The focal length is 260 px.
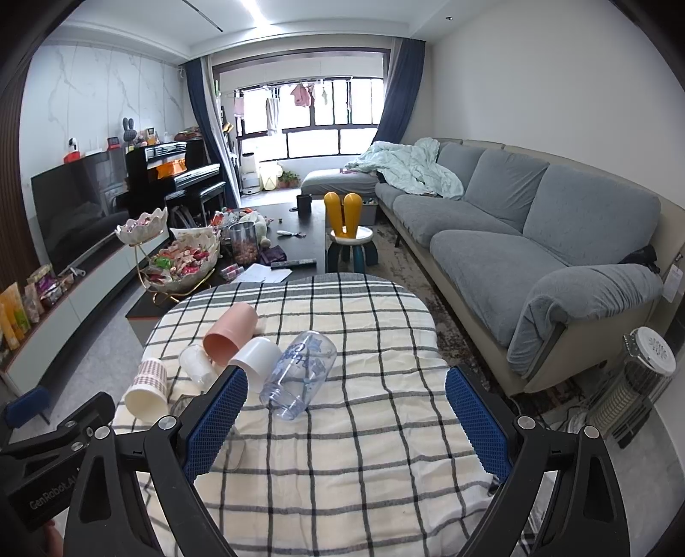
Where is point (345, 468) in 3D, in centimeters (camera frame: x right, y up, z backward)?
(-0.2, -20.9, -26.8)

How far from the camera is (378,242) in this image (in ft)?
6.839

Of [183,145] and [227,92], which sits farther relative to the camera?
[227,92]

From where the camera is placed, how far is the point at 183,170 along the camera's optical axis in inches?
80.76

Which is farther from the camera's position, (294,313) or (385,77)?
(385,77)

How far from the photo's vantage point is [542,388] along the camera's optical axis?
574 mm

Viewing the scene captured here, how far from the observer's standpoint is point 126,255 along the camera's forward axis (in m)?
1.451

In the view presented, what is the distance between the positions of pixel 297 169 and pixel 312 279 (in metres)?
4.503

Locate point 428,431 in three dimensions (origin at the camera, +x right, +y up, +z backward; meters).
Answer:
(0.109, -0.181, -0.304)

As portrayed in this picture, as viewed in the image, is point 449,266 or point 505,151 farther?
point 505,151

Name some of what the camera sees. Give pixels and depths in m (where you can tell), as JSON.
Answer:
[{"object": "smoky grey glass cup", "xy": [233, 446]}, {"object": "white plastic cup", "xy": [253, 362], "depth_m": 0.338}, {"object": "clear printed cup", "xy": [299, 377]}]

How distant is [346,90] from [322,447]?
5.027 metres

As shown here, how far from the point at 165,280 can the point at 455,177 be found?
209.6cm

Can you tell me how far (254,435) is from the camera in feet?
0.992

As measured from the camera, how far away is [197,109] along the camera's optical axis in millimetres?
2401

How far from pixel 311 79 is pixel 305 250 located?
3.875 meters

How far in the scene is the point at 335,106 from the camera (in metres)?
3.810

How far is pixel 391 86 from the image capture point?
2517mm
